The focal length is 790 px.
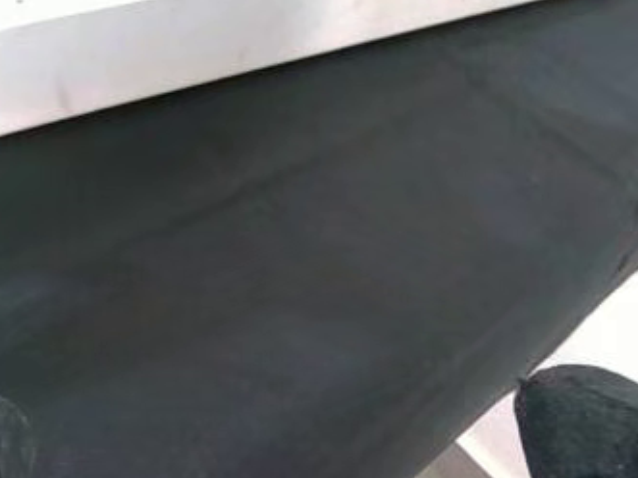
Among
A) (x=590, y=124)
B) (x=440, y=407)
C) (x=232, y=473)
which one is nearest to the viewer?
(x=232, y=473)

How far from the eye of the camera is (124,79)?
8.99 inches

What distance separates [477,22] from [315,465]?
241 mm

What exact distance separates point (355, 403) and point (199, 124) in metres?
0.100

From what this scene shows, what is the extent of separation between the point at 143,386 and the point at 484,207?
0.146 m

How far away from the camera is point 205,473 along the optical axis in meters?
0.176

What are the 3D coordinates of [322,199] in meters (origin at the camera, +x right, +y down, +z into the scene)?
(0.001, -0.012, 0.251)

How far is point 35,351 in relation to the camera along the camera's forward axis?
0.177 metres

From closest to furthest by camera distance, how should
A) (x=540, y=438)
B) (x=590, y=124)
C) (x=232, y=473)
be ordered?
1. (x=540, y=438)
2. (x=232, y=473)
3. (x=590, y=124)

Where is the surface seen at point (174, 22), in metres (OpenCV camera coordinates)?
(-0.041, -0.060, 0.227)

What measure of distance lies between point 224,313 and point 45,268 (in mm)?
47

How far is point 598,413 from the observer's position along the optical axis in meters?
0.088

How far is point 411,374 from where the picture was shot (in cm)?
22.4

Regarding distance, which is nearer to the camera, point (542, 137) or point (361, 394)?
point (361, 394)

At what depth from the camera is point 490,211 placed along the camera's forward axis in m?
0.282

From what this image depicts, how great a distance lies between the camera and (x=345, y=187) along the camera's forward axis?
259 millimetres

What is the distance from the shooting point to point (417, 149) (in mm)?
288

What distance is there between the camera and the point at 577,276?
28.4 cm

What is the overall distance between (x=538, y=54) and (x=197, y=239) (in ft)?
0.699

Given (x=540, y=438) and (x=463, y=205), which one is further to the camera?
(x=463, y=205)

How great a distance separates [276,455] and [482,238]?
116mm

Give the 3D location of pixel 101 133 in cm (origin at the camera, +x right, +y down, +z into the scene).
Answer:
(-6.3, -3.0, 22.9)
